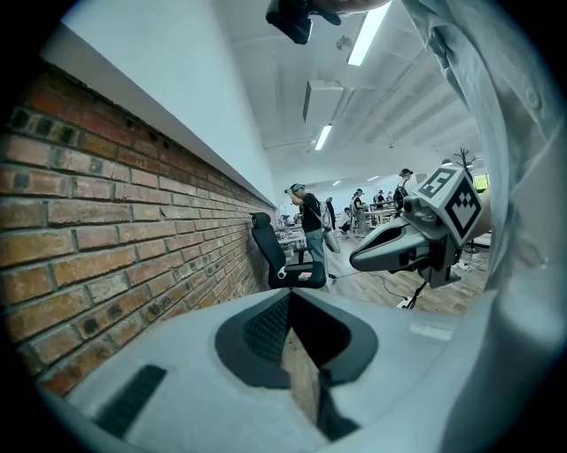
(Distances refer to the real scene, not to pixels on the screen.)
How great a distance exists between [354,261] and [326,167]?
15.282 feet

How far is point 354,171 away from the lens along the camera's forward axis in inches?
164.62

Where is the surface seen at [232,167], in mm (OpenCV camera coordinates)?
(-350, -370, 809)

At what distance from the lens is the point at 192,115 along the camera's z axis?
1.225 ft

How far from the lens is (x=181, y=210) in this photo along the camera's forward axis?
0.492m

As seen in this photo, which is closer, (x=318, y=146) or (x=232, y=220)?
(x=232, y=220)

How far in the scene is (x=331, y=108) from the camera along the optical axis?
71.96 inches

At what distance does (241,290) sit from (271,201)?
6.952ft

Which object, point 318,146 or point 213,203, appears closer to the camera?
point 213,203

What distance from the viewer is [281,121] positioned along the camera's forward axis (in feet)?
7.909

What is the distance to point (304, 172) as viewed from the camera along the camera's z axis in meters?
4.253

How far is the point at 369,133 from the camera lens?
10.553 feet

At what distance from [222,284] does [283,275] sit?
0.747m

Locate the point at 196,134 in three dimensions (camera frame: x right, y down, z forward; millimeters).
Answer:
(-355, -353, 413)

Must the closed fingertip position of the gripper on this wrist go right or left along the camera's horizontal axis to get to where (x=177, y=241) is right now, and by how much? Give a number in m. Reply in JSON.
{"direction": "left", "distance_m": 0.437}

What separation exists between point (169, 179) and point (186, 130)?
0.207 m

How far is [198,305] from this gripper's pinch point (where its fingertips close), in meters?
0.599

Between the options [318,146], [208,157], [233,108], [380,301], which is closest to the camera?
[208,157]

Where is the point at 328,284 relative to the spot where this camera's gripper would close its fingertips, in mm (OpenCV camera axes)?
(608, 832, 1677)

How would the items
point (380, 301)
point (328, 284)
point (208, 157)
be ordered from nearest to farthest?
point (208, 157), point (380, 301), point (328, 284)

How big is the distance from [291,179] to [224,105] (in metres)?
3.749

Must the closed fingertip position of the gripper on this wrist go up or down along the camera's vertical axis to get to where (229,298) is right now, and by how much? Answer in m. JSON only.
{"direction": "down", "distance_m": 0.417}

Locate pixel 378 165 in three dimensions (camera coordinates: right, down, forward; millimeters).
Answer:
(3323, -2069, 3990)

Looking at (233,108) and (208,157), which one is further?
(233,108)

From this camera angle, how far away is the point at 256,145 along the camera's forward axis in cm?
196.5

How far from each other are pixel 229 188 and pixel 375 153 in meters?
5.109

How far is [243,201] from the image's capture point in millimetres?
1393
